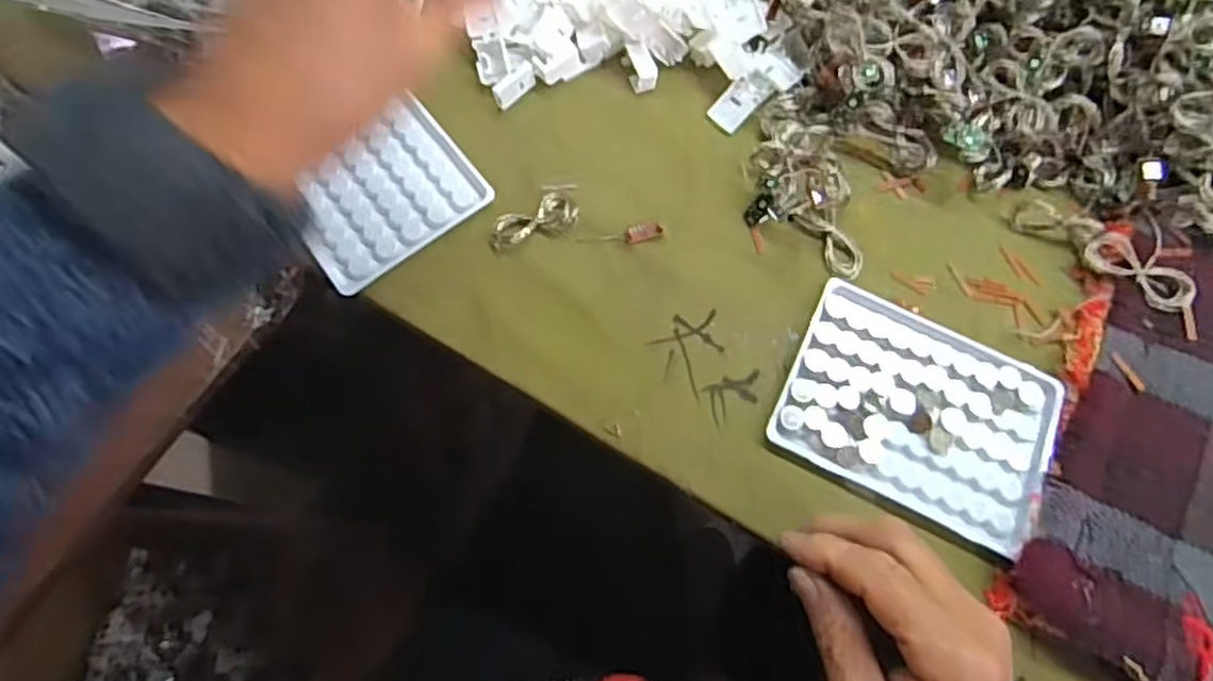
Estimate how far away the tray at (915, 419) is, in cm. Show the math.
Opposite edges: (792, 363), (1046, 481)
True size: about 14.0 cm
Size in the image = sqrt((1046 - 792)^2 + (481 - 363)^2) = 280 px
Focal length: about 760 px
Depth = focal length * true size / size in the image = 760 * 14.0 / 280 = 38.0 cm
